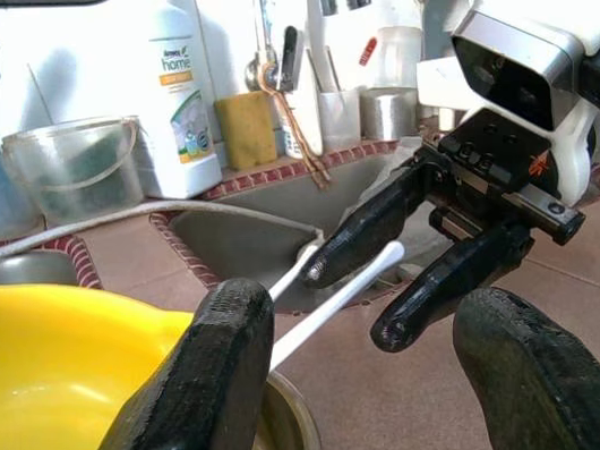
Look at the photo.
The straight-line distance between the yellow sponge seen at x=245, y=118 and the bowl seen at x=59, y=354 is 46.5 cm.
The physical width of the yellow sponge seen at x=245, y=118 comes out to 6.8 cm.
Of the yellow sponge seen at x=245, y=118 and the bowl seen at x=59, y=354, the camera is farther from the yellow sponge.
